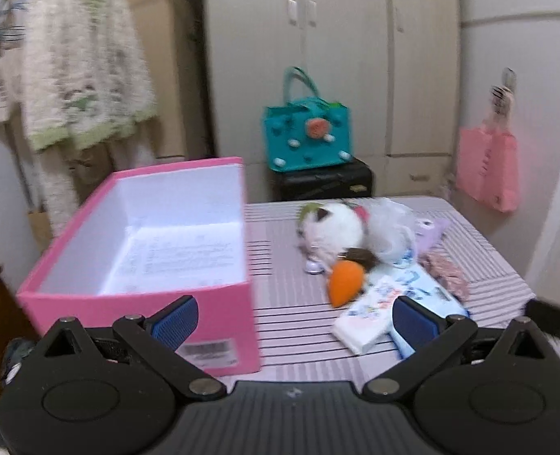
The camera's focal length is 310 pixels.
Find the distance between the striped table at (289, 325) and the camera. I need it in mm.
294 millimeters.
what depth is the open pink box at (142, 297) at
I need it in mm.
183 millimeters.
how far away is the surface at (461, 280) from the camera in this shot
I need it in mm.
287 millimeters.
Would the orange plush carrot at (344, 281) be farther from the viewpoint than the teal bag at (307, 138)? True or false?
False.
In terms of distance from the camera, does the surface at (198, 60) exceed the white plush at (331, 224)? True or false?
True.
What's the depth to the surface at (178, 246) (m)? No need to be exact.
0.42 meters.
